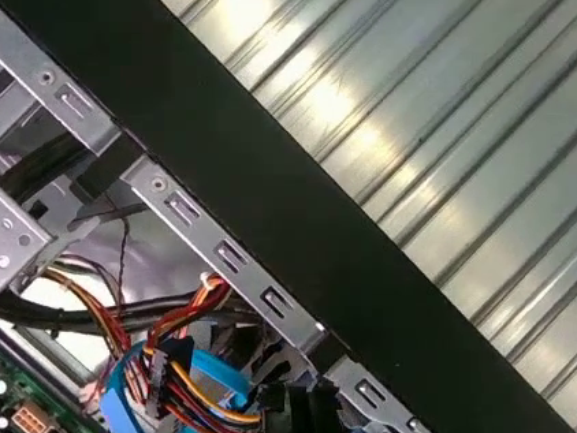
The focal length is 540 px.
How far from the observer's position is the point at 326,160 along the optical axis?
35.7 centimetres

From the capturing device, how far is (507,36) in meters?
0.371

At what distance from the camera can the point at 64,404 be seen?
0.327 meters

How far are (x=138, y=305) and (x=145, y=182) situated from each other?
13.0 cm

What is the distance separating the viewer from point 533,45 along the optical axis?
37.5 cm

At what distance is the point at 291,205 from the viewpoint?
0.577 feet

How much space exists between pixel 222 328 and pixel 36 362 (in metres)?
0.117

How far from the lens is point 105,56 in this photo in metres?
0.161

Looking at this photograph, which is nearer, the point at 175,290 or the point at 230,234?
the point at 230,234

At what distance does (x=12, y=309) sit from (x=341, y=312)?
167mm

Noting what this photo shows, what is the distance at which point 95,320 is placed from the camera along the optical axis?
282 millimetres

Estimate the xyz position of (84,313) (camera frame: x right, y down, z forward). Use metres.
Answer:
(-0.108, 0.051, 0.282)

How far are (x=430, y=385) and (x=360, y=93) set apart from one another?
218 mm

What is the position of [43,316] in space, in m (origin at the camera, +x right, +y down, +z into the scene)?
(-0.125, 0.051, 0.269)

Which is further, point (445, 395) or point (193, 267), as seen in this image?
point (193, 267)

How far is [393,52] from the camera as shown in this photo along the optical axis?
1.174ft

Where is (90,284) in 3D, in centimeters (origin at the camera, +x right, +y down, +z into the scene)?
(-11.9, 4.1, 32.0)

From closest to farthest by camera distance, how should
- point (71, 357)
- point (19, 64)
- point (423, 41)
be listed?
point (19, 64) → point (71, 357) → point (423, 41)

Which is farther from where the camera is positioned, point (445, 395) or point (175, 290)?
point (175, 290)

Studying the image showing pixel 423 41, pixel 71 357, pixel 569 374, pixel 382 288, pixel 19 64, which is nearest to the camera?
pixel 19 64

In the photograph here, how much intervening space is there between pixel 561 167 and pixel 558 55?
0.078 m

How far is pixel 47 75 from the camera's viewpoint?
16.3cm

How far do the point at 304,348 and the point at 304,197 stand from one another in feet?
0.176
